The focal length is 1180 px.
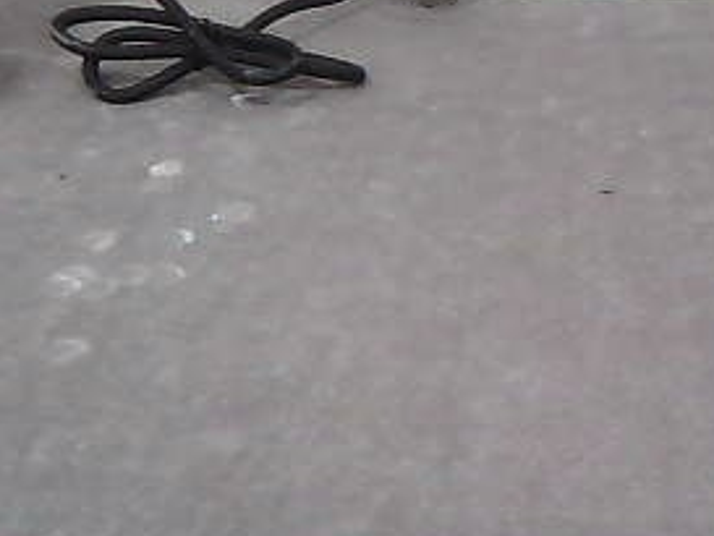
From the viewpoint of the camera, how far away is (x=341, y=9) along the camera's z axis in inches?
27.80

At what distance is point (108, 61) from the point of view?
0.623 meters

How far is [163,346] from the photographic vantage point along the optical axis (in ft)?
1.297

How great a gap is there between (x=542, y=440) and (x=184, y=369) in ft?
0.384

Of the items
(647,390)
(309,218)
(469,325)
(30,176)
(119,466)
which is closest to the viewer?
(119,466)

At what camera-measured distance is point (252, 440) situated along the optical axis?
34.9 centimetres

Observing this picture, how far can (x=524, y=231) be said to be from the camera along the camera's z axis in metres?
0.460

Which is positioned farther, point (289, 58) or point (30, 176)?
point (289, 58)

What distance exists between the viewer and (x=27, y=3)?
71.4cm

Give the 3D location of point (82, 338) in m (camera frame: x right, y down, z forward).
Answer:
(-0.088, 0.024, 0.400)

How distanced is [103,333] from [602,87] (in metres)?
0.303

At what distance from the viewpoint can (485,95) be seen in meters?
0.586

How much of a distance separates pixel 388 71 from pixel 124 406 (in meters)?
0.301

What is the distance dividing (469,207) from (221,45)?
0.596 feet

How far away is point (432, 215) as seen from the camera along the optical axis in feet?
1.555

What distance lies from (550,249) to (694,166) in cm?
10.4

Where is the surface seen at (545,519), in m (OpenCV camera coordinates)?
(0.050, 0.068, 0.312)

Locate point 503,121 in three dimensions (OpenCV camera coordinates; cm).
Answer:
(6.9, -6.9, 55.9)

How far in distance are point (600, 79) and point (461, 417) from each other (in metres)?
0.299

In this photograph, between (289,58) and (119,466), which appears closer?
(119,466)

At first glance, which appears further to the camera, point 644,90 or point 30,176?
point 644,90

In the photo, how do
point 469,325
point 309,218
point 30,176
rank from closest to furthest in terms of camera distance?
1. point 469,325
2. point 309,218
3. point 30,176

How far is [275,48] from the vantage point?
0.595m
